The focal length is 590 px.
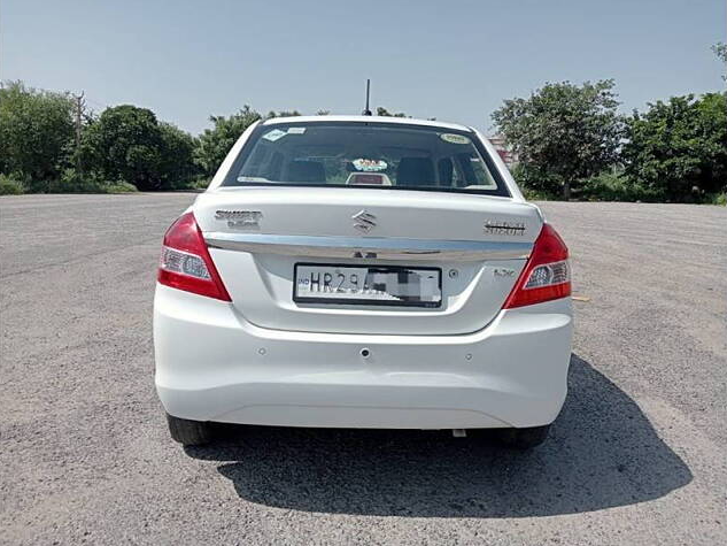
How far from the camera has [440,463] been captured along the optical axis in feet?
8.85

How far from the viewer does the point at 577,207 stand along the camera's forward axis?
93.8 ft

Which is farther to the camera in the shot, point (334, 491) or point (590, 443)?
point (590, 443)

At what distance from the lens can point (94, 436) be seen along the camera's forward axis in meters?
2.64

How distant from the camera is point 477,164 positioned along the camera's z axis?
10.0 ft

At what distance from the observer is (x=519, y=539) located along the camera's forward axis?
2.16m

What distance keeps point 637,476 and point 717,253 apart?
1.85 m

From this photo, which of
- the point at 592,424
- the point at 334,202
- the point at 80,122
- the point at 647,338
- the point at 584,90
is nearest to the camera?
the point at 80,122

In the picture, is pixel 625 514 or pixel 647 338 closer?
pixel 625 514

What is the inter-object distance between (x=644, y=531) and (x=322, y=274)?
1547 millimetres

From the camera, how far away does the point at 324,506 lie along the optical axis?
7.60 feet

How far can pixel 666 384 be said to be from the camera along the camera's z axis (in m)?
3.82

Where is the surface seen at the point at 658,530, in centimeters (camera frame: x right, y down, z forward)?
(111, 97, 223)

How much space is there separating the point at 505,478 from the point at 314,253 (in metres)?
1.34

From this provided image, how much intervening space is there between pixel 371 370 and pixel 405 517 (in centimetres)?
61

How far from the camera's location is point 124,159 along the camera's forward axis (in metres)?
1.73

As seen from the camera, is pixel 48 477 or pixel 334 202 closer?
pixel 48 477

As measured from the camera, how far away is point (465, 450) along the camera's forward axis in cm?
285

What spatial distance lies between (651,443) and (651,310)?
3.29 m

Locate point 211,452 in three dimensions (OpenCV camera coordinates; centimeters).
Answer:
(-69, 82, 270)

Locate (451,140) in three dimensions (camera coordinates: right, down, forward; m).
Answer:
(0.49, -0.73, 3.27)

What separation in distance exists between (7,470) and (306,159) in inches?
80.4

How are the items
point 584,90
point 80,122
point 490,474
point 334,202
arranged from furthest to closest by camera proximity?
point 584,90 > point 490,474 > point 334,202 > point 80,122
